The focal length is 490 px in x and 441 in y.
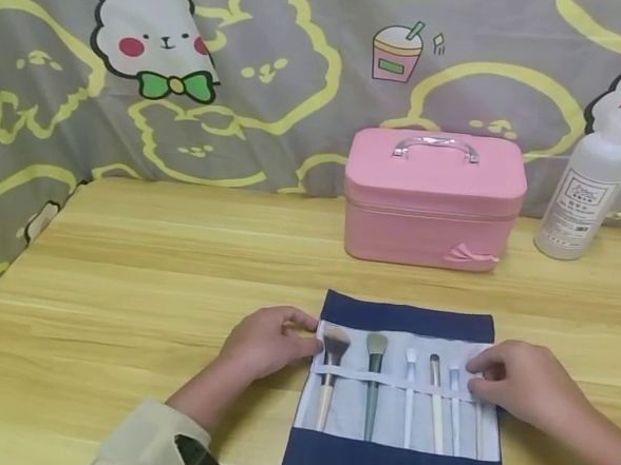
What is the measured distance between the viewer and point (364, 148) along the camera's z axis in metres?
0.566

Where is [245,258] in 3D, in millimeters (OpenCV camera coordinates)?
(-83, 36, 633)

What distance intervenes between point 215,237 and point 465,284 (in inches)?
12.91

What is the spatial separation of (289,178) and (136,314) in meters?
0.279

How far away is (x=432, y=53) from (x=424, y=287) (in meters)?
0.291

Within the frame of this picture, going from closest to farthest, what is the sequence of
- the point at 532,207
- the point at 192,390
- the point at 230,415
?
the point at 192,390
the point at 230,415
the point at 532,207

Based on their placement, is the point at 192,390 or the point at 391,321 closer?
the point at 192,390

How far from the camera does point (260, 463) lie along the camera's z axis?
1.413 feet

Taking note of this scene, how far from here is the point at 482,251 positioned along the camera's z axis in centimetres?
55.9

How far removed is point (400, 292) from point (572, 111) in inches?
11.90

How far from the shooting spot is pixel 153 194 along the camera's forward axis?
72.9cm

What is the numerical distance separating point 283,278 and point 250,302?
2.13 inches

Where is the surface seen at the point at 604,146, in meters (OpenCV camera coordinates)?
(0.308, -0.099, 0.498)

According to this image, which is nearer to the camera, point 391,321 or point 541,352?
point 541,352

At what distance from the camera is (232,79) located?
1.861 feet

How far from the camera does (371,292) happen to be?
57.6 cm

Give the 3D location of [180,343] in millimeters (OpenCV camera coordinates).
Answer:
(-139, 132, 536)

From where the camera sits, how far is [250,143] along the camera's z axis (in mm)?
651

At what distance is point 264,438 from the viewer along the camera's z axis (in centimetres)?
44.6

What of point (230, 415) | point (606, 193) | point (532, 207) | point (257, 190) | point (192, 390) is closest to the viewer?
point (192, 390)

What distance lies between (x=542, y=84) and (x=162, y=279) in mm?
504

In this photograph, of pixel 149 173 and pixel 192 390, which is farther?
pixel 149 173

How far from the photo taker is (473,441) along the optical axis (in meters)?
0.435
